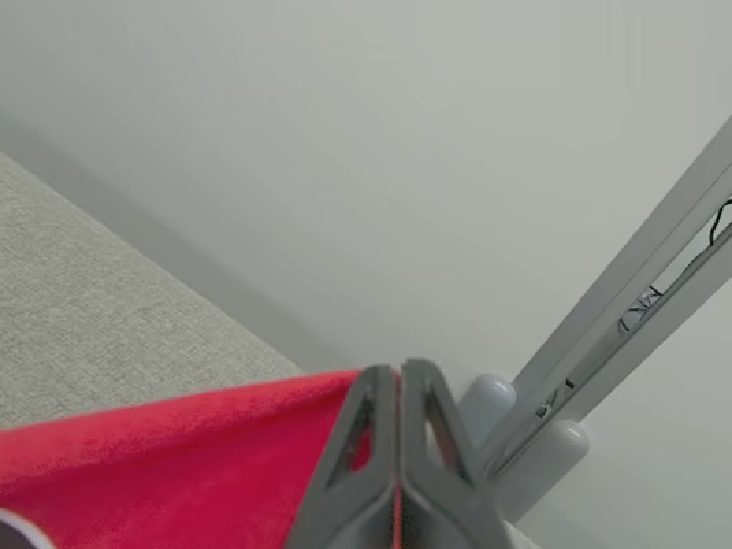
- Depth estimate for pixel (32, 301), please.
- ~10.9 inches
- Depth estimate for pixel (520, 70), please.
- ~16.0 inches
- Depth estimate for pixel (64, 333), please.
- ~10.6 inches
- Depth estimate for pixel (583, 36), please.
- ~15.1 inches
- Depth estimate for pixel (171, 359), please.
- ~11.1 inches
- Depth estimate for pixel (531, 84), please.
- ~16.0 inches
